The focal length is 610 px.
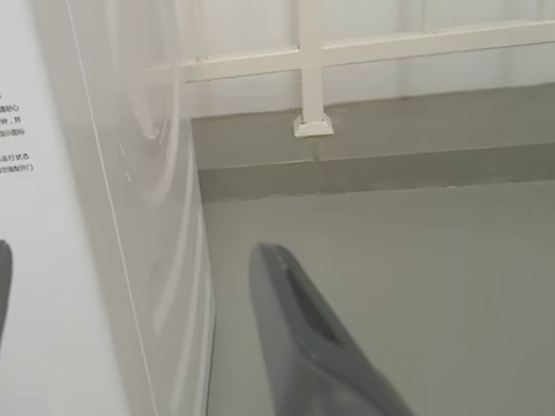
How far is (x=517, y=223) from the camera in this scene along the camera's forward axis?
1079mm

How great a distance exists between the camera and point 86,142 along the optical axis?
316 mm

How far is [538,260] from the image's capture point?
99.0cm

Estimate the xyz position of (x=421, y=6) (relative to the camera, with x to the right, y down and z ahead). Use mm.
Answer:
(251, -371, 1225)

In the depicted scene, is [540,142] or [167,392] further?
[540,142]

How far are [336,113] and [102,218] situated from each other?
3.466 feet

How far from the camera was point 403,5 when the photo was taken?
1.225 metres

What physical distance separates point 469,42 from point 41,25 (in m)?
1.088

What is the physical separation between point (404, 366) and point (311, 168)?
46.9 centimetres

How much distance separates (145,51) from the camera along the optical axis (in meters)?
0.488

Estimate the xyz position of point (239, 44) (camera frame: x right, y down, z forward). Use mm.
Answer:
(-82, -328, 1244)

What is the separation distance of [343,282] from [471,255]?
0.197m

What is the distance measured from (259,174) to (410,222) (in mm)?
277

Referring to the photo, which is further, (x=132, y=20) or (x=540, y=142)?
(x=540, y=142)

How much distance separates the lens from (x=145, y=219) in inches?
17.50

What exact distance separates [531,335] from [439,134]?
0.478 m

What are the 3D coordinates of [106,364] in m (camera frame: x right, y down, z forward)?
(-0.104, 0.097, 0.360)

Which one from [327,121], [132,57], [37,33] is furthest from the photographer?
[327,121]

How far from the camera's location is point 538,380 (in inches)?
31.05

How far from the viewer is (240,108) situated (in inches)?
51.75

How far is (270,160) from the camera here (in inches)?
46.85

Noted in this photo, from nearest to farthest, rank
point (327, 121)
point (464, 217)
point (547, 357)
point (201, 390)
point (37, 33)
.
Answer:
point (37, 33) < point (201, 390) < point (547, 357) < point (464, 217) < point (327, 121)

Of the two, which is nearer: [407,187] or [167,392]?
[167,392]
